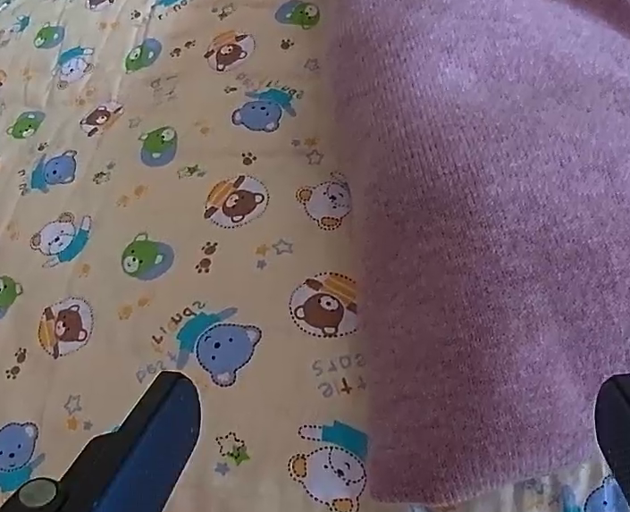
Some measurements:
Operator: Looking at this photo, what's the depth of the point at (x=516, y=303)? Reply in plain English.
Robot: The camera is 15.7 cm from the point at (x=516, y=303).
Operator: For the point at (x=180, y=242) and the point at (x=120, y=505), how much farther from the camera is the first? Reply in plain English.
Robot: The point at (x=180, y=242) is farther by 18.7 cm.
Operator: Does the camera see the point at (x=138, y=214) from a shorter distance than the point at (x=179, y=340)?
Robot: no
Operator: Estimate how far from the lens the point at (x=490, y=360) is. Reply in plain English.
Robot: It's about 15.5 cm away.
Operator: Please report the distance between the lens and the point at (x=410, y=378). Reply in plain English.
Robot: Somewhere near 16.9 cm.
